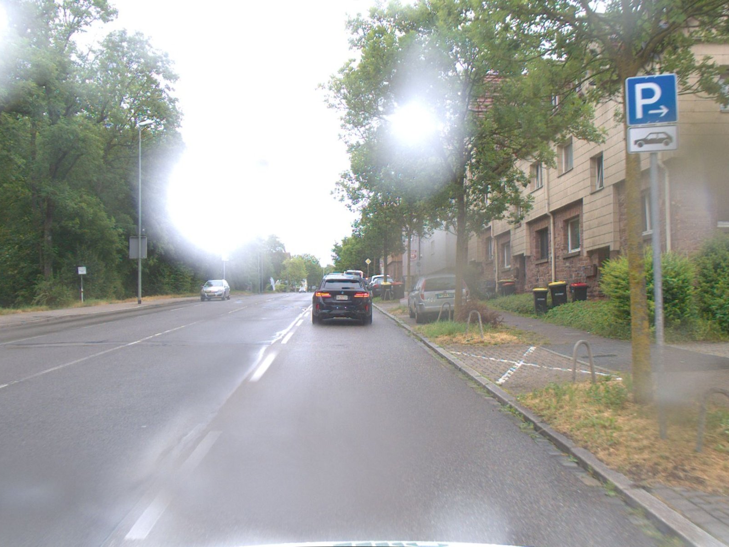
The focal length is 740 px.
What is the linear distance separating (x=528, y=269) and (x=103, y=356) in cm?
2213

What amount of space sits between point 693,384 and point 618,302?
6.72 meters

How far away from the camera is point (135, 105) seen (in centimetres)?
4963

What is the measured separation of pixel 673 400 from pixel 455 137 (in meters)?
11.5

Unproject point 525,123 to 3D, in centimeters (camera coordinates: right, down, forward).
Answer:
(395, -351, 1812)

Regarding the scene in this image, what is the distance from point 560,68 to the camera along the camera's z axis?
24.9ft

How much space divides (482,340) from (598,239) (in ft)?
28.9

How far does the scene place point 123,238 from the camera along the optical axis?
47.5 metres

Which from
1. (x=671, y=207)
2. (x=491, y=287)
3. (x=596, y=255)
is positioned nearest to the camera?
(x=671, y=207)

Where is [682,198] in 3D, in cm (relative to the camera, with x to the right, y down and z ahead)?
(786, -176, 1828)

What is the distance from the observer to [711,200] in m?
18.3

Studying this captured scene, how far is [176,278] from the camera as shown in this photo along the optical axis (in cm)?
6591

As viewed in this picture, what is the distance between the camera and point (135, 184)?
5156 centimetres

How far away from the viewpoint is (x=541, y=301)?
23841 millimetres

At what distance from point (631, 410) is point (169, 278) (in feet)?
197

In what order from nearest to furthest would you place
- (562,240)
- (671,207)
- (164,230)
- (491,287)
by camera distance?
(671,207)
(562,240)
(491,287)
(164,230)

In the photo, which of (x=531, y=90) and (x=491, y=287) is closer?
(x=531, y=90)

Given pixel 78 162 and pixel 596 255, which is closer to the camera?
pixel 596 255

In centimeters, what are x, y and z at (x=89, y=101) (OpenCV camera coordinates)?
(-1675, -993, 4440)

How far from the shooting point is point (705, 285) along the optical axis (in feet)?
53.8

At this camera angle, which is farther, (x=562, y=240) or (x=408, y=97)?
(x=562, y=240)

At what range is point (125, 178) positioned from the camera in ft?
168

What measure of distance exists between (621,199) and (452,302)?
5.79m
